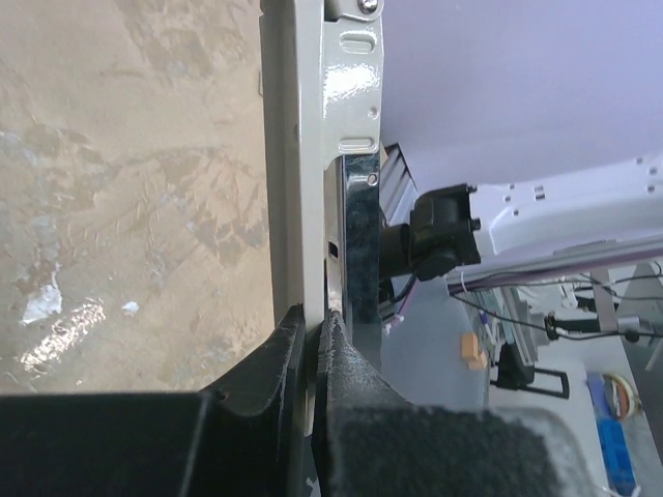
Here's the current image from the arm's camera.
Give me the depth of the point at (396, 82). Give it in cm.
about 65.7 centimeters
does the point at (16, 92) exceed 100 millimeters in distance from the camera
yes
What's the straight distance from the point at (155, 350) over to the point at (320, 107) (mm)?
about 209 millimeters
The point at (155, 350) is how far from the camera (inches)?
about 10.0 inches
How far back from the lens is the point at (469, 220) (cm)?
about 41.1 centimeters
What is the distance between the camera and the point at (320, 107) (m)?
about 0.108 meters
